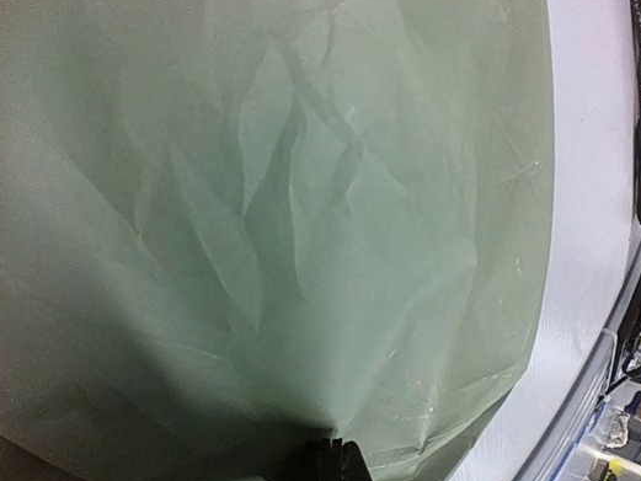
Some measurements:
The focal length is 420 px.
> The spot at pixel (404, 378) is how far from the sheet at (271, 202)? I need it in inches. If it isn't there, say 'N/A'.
2.6 in
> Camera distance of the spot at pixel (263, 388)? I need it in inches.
3.1 in
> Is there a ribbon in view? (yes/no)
no
